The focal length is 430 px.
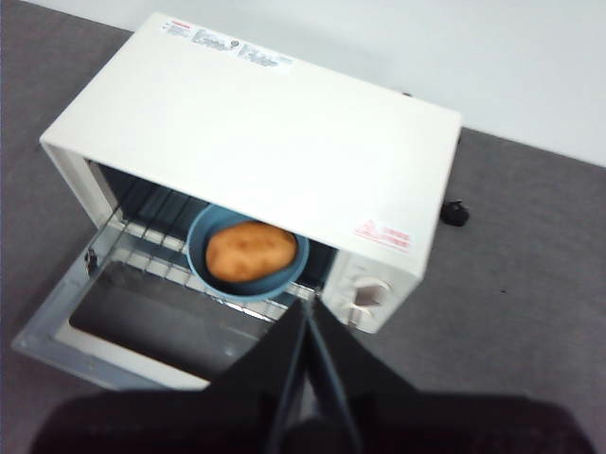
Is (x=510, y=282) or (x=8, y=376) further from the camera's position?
(x=510, y=282)

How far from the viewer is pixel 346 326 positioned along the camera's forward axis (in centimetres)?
53.5

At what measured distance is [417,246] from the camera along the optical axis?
14.43 inches

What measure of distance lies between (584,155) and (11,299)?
33.80 inches

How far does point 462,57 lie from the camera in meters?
0.621

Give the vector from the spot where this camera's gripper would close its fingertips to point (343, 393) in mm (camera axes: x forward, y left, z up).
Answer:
(-55, -6, -5)

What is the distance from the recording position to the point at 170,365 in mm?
492

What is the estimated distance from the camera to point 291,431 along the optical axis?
0.092 m

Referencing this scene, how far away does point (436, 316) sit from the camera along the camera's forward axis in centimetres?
55.8

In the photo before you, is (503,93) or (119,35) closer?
(503,93)

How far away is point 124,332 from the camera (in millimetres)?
504

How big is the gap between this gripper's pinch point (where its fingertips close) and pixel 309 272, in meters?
0.367

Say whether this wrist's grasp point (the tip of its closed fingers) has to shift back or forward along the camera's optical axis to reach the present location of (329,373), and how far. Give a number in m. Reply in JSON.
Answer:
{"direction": "back", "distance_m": 0.042}

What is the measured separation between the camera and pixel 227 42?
1.540ft

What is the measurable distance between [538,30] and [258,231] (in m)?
0.459

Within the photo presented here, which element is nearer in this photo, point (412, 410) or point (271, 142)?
point (412, 410)

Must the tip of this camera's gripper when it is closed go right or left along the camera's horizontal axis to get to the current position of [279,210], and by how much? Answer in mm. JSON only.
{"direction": "left", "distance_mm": 26}

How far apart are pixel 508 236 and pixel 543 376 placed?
198 mm

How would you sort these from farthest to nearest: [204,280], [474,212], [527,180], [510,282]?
[527,180] > [474,212] > [510,282] > [204,280]

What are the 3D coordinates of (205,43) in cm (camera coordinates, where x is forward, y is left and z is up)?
(46.5, 11.3, 19.7)

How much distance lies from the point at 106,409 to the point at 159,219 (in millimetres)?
483

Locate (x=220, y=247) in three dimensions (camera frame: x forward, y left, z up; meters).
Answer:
(0.414, 0.088, -0.021)

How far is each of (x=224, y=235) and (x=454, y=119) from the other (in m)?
0.268

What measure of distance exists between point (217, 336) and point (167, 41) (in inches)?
13.33

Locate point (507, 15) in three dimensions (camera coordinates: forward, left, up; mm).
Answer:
(554, -255, 272)

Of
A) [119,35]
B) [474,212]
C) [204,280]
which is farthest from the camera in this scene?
[119,35]

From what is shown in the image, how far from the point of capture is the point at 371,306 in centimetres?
43.4
